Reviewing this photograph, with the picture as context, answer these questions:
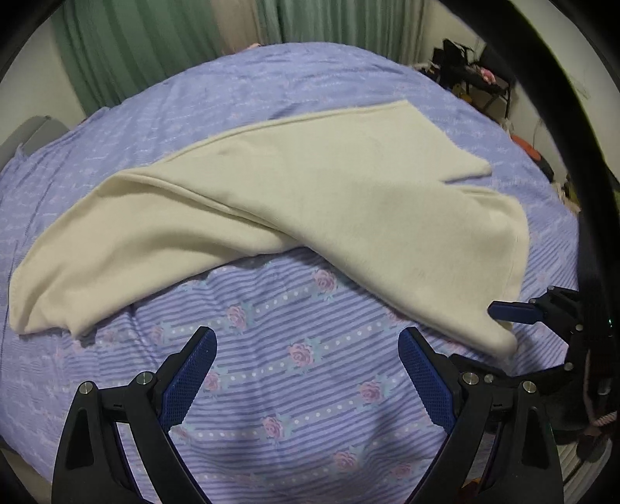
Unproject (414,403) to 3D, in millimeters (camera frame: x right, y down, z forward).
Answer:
(87, 114, 154)

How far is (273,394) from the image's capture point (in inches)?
6.55

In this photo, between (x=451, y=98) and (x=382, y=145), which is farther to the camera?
(x=451, y=98)

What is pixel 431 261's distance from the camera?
198mm

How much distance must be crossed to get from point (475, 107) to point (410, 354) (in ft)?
8.355

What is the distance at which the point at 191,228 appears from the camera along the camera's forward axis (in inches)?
8.75

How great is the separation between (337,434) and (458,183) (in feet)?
1.060

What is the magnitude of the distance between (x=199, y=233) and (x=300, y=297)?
119 millimetres

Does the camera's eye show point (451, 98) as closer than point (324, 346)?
No

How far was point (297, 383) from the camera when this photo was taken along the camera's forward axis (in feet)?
0.558

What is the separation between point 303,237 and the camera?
0.666 feet

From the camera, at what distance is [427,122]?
34.4cm

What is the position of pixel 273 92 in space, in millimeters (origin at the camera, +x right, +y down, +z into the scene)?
(-71, -367, 416)

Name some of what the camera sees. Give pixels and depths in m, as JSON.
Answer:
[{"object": "bedspread", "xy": [291, 388], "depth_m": 0.168}]

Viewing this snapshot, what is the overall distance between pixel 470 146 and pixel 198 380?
19.37 inches

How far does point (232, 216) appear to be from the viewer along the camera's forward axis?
228 mm

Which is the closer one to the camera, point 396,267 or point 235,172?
point 396,267

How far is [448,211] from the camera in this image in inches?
8.25
